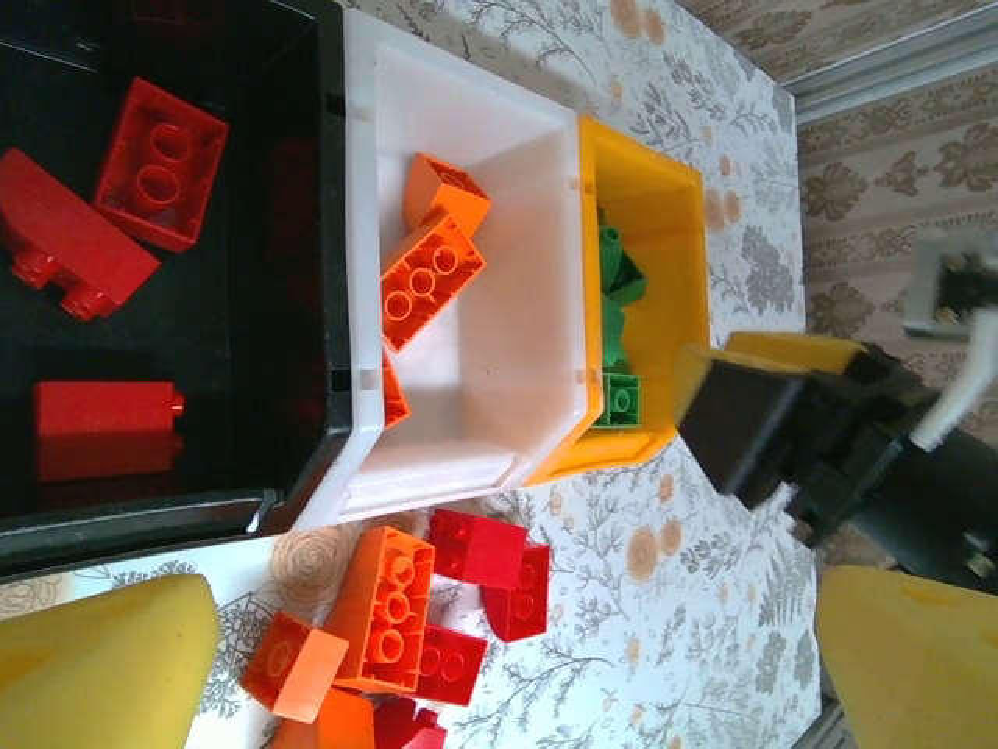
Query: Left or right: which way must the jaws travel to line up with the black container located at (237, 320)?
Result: left
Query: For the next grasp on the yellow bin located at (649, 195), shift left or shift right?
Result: right
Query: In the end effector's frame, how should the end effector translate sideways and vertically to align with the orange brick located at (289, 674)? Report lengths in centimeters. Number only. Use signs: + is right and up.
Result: [-8.3, -12.8]
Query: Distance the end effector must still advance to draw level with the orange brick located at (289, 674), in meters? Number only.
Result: 0.085
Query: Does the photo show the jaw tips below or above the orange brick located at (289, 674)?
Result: above
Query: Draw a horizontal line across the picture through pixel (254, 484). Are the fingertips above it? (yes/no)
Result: no
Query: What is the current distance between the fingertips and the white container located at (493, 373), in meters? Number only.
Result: 0.219
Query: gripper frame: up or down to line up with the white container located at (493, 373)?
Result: down
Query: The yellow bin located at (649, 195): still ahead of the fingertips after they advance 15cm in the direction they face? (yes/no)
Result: yes
